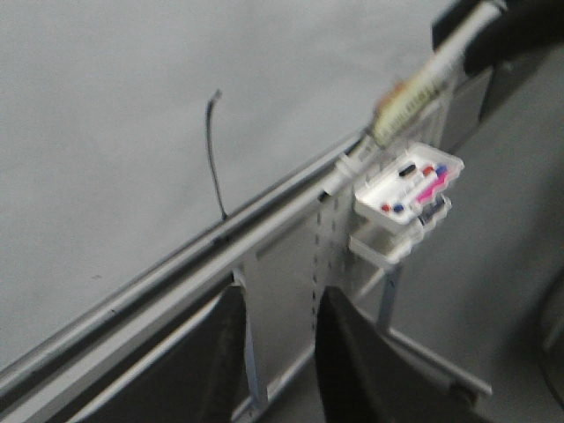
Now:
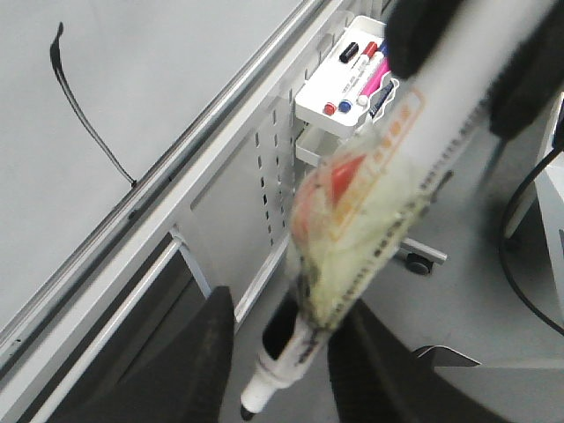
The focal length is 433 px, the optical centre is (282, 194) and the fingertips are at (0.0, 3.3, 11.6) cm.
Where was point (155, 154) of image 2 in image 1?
[244, 198]
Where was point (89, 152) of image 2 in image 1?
[205, 180]
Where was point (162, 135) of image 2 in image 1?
[253, 185]
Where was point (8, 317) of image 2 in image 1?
[113, 287]
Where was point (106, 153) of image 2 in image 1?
[214, 185]
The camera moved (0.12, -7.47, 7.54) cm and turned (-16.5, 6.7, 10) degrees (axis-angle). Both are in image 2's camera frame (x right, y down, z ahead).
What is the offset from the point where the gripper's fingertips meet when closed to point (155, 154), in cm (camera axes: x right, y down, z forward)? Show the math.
Match in image 1: (244, 198)
Lens distortion: small
Corrected for the turn = (244, 198) rotated by (16.5, -6.7, -10) degrees = (180, 81)
Disparity in y = 81 − 154 = -73 px
Pixels from centre = 81 − 194 = -113 px
Depth = (focal length × move down − pixels from centre × move ahead) ÷ disparity = (433 × (-7.47) − (-113) × 7.54) ÷ (-73) = (-3234.51 − (-852.02)) ÷ (-73) = -2382.49 ÷ (-73) = 32.6 cm
Right of the camera = (x − centre x) × depth ÷ focal length = (155 − 282) × 32.6 ÷ 433 = -9.6 cm
Down from the camera = (y − centre y) × depth ÷ focal length = (154 − 194) × 32.6 ÷ 433 = -3.0 cm
Offset = (right, down, depth) − fingertips = (-9.6, -3.0, 32.6) − (0.0, 3.3, 11.6) = (-9.6, -6.3, 21.0) cm
If I closed now, would that point be between the fingertips? no
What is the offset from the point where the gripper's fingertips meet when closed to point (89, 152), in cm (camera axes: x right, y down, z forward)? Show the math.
Match in image 1: (205, 180)
Lens distortion: small
Corrected for the turn = (205, 180) rotated by (16.5, -6.7, -10) degrees = (133, 68)
Disparity in y = 68 − 152 = -84 px
Pixels from centre = 68 − 194 = -126 px
Depth = (focal length × move down − pixels from centre × move ahead) ÷ disparity = (433 × (-7.47) − (-126) × 7.54) ÷ (-84) = (-3234.51 − (-950.04)) ÷ (-84) = -2284.47 ÷ (-84) = 27.2 cm
Right of the camera = (x − centre x) × depth ÷ focal length = (89 − 282) × 27.2 ÷ 433 = -12.1 cm
Down from the camera = (y − centre y) × depth ÷ focal length = (152 − 194) × 27.2 ÷ 433 = -2.6 cm
Offset = (right, down, depth) − fingertips = (-12.1, -2.6, 27.2) − (0.0, 3.3, 11.6) = (-12.1, -5.9, 15.6) cm
If I closed now, would that point be between the fingertips? no
